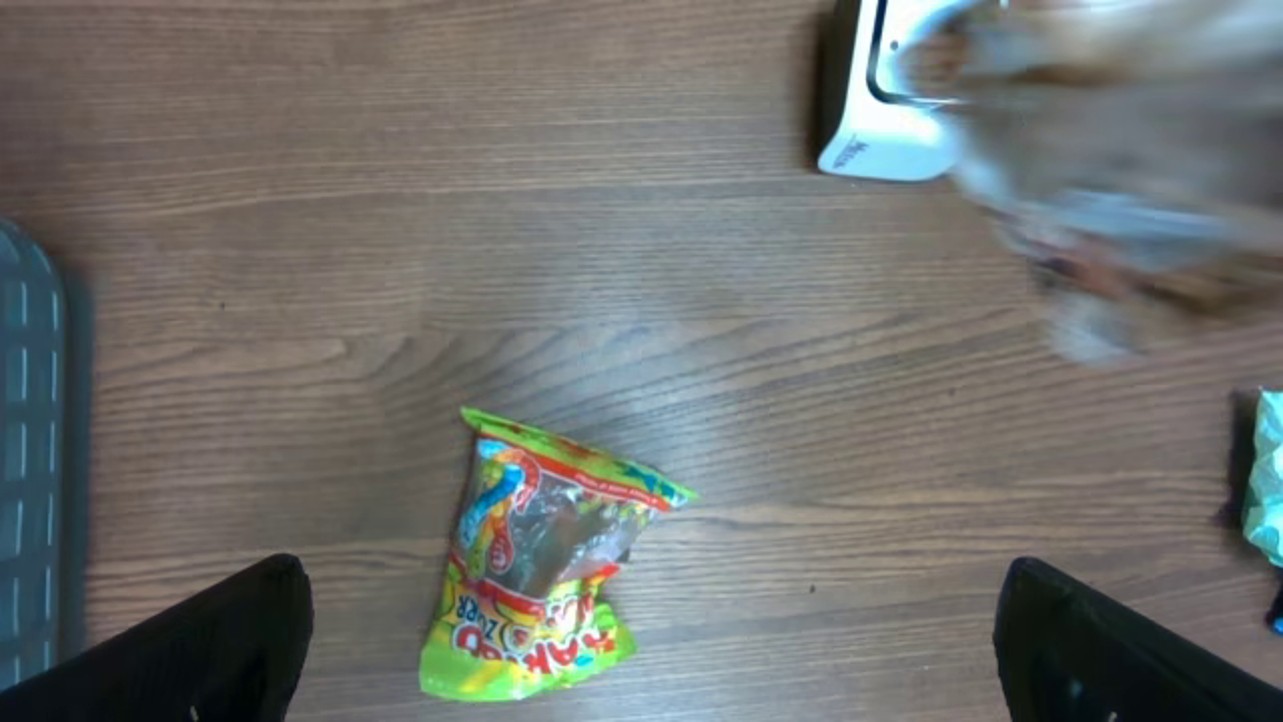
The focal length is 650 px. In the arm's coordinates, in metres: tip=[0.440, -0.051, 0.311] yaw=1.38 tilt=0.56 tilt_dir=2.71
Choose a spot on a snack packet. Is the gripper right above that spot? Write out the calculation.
Snack packet: at (564, 502)
Spot straight below the gripper: (569, 460)
Offset right in the picture ≈ -0.004 m
Offset up in the picture ≈ -0.023 m
Picture right, in the arm's axes = (cos(yaw), sin(yaw)) = (cos(1.38), sin(1.38)) = (0.190, 0.982)
Picture up, in the arm's axes = (-sin(yaw), cos(yaw)) = (-0.982, 0.190)
Move = offset right × picture right + offset up × picture up = -0.004 × (0.190, 0.982) + (-0.023) × (-0.982, 0.190) = (0.022, -0.008) m
Target = tip + move = (0.440, -0.051) + (0.022, -0.008) = (0.462, -0.059) m
Length of the move = √(0.022² + (-0.008)²) = 0.023 m
Lined up (within 0.02 m)? 0.023 ≥ 0.02, so no
